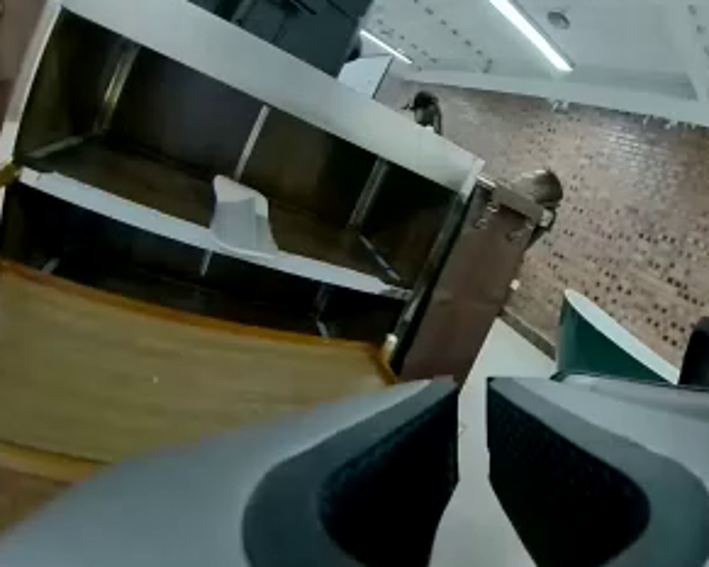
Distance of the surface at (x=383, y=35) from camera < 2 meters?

No.

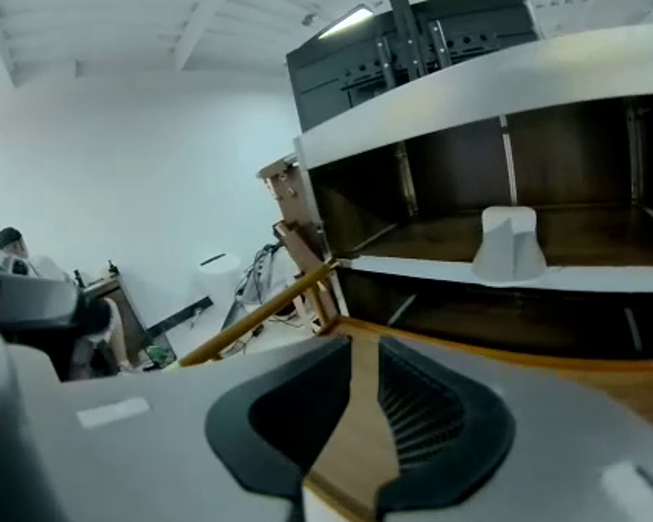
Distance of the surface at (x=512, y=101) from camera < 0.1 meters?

No.

